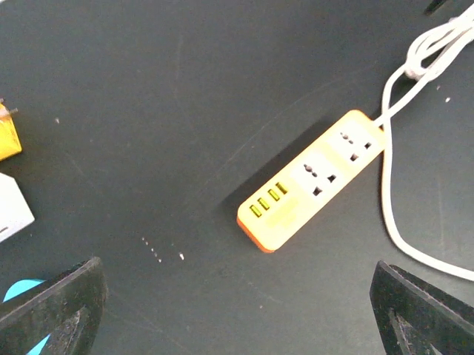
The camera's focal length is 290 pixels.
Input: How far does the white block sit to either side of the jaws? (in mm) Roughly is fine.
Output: left 204
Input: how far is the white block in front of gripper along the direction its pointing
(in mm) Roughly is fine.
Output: 147
